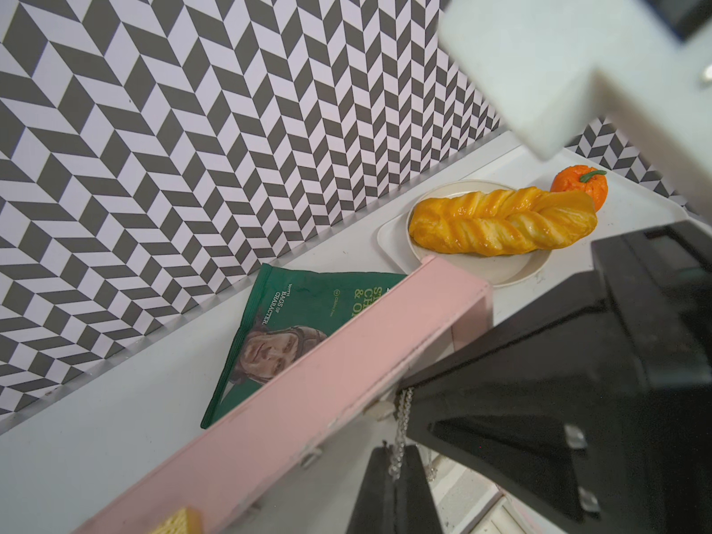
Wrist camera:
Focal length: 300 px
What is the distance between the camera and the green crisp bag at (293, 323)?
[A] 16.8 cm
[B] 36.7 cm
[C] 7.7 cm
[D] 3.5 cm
B

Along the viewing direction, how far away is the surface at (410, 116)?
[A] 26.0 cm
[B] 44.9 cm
B

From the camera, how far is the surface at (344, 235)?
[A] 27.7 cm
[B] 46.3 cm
B

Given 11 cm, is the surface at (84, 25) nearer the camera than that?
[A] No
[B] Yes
A

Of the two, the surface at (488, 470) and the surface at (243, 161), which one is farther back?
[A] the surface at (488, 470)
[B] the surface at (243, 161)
B

